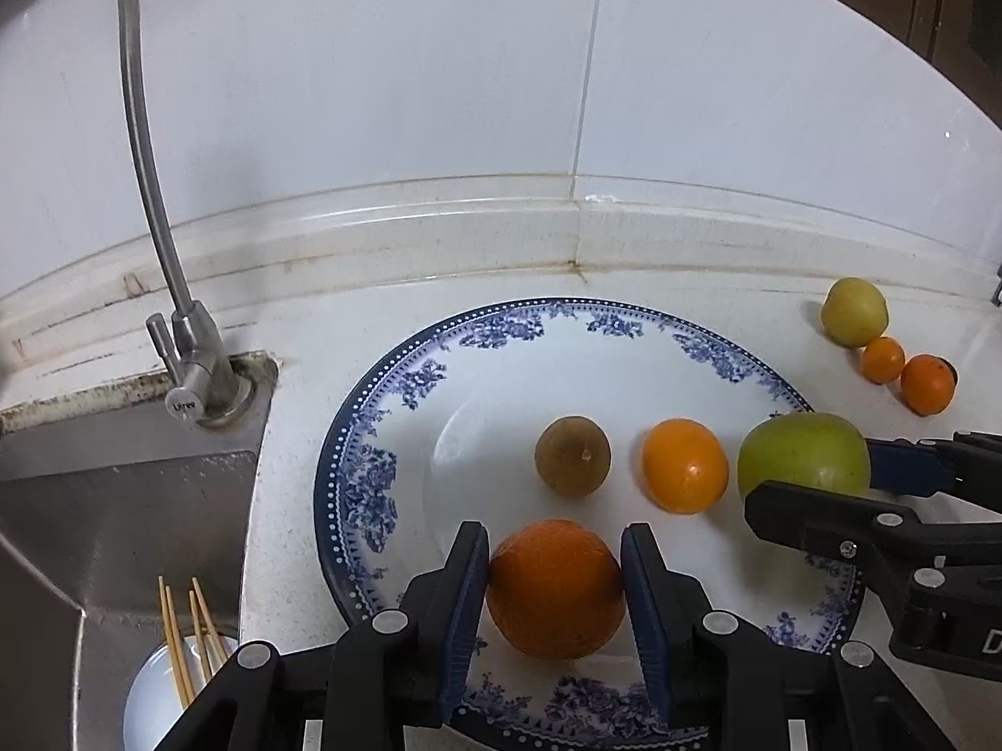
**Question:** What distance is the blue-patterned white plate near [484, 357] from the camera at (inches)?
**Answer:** It's about 8.4 in away.

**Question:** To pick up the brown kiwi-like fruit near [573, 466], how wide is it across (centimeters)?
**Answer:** My estimate is 2.8 cm.

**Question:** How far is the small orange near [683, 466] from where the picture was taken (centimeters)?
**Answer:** The depth is 15.4 cm.

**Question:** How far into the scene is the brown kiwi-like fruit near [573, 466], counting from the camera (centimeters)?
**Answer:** Depth: 15.7 cm.

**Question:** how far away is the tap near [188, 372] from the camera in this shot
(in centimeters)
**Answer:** Roughly 16.4 cm from the viewpoint.

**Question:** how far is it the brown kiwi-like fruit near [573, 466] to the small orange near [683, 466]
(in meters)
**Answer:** Just about 0.038 m.

